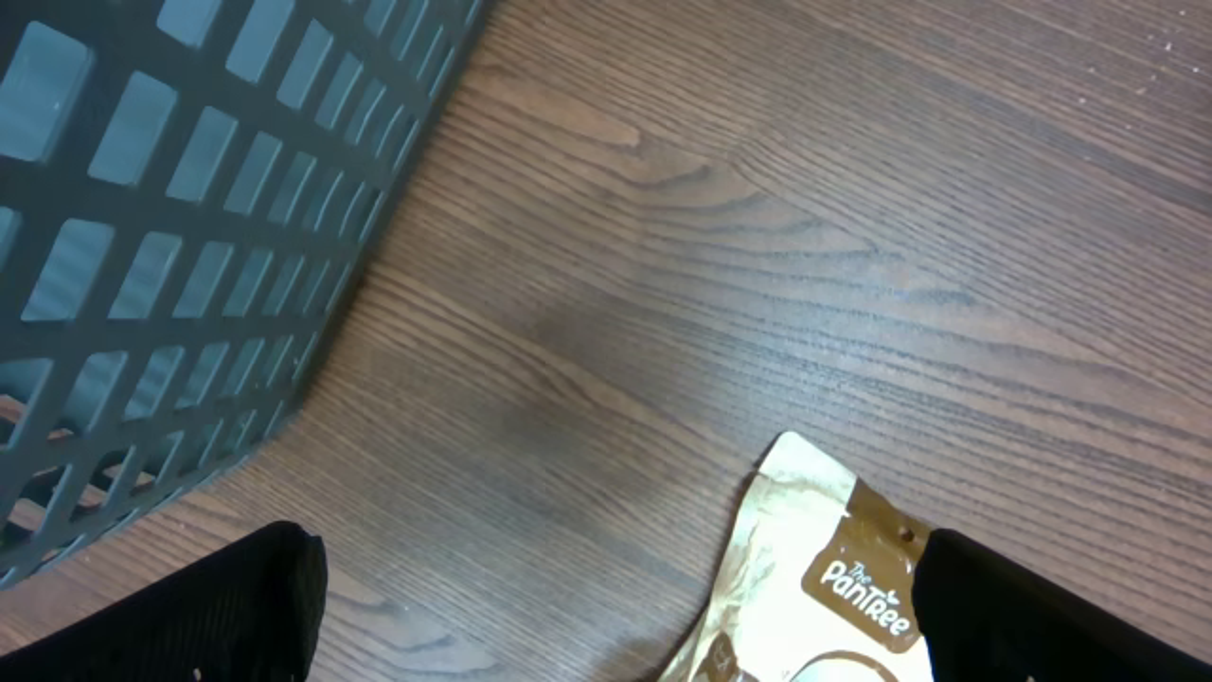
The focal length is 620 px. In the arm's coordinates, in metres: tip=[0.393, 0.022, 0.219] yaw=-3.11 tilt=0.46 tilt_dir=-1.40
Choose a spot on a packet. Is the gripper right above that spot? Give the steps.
Packet: pixel (805, 622)
Where the gripper would land: (636, 408)
Offset right in the image ≈ 0.083 m
Offset up in the image ≈ -0.100 m
Image right, in the arm's axes = (cos(yaw), sin(yaw)) = (cos(-3.11), sin(-3.11)) = (-1.000, -0.032)
Image up, in the arm's axes = (-sin(yaw), cos(yaw)) = (0.032, -1.000)
Move = offset right * image right + offset up * image up = 0.083 * (-1.000, -0.032) + (-0.100) * (0.032, -1.000) = (-0.086, 0.097) m
Goal = tip + move = (0.393, 0.022) + (-0.086, 0.097) = (0.307, 0.119) m
Distance to move = sqrt((-0.086)^2 + 0.097^2) = 0.130 m
Lined up (within 0.02 m)? 0.130 >= 0.02, so no
